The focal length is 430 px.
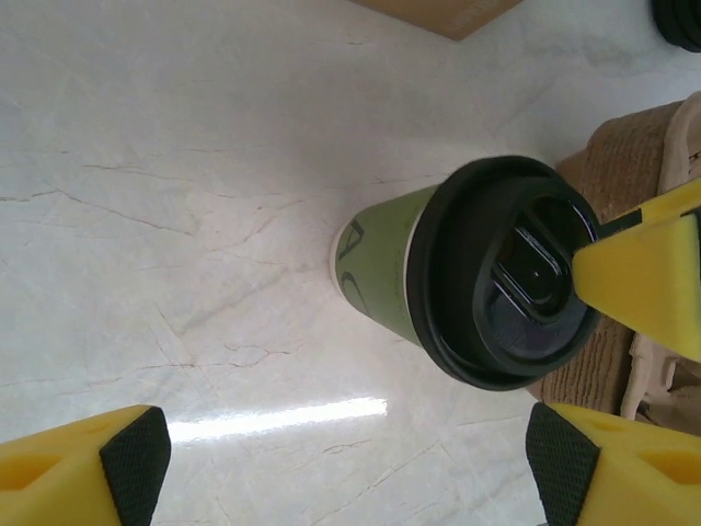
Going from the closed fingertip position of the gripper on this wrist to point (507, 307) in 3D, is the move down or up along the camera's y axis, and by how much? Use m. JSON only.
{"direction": "up", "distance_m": 0.021}

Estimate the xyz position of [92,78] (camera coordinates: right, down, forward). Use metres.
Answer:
(-0.115, -0.085, 0.194)

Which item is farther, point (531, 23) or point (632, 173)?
point (531, 23)

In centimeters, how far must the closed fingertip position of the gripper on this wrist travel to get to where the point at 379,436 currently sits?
19.4

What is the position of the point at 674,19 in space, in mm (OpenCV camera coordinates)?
(261, -194, 338)

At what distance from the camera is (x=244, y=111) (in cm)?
22.3

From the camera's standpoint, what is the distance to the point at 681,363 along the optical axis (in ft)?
0.89

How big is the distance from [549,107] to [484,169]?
0.20 metres

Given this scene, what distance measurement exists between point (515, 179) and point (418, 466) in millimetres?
212

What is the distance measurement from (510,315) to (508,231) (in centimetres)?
2.8

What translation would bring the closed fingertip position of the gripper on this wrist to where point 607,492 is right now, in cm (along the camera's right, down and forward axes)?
(4.0, 0.1, -2.6)

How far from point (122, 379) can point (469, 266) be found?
173mm

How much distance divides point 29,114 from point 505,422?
1.114 ft

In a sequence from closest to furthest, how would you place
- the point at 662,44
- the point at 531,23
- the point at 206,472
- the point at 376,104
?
the point at 206,472, the point at 376,104, the point at 531,23, the point at 662,44

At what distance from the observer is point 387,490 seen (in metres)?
0.28

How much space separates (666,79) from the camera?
36.5cm

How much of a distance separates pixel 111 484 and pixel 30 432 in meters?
0.16

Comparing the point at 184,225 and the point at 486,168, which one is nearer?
the point at 486,168

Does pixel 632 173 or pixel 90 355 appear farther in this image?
pixel 632 173

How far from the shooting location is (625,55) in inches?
13.48

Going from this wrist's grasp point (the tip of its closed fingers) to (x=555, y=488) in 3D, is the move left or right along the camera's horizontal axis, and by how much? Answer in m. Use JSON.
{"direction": "right", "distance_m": 0.040}

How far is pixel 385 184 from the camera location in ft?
0.85

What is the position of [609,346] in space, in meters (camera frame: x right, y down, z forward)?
(0.144, 0.045, 0.232)

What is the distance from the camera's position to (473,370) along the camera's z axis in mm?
152

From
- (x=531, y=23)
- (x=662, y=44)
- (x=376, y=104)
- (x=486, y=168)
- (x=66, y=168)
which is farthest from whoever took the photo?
(x=662, y=44)

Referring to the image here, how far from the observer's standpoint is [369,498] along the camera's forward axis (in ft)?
0.89

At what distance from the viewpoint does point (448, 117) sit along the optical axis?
276 millimetres
